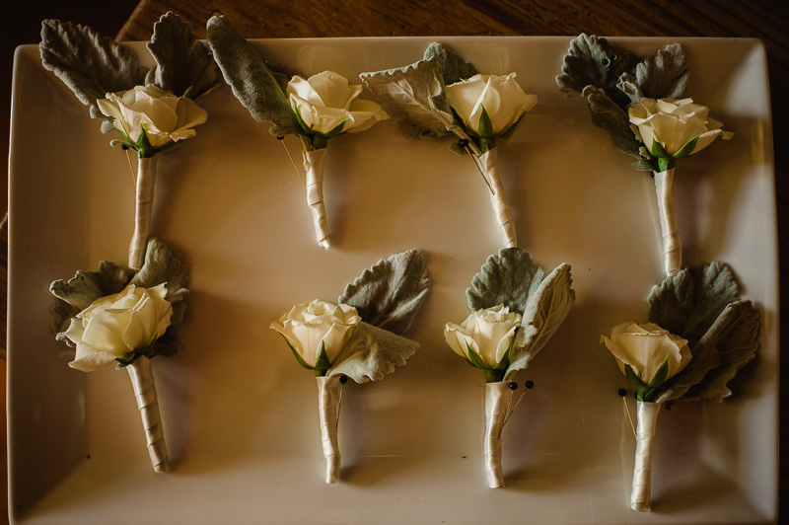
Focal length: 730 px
- How long is it, the white ribbon wrap located at (149,411)?
- roughly 4.9 centimetres
- How wide is the white ribbon wrap located at (149,411) where the fingers would close on it?
- roughly 0.8 centimetres
- The silvery green leaf located at (251,78), length end to end?
- roughly 5.9 centimetres
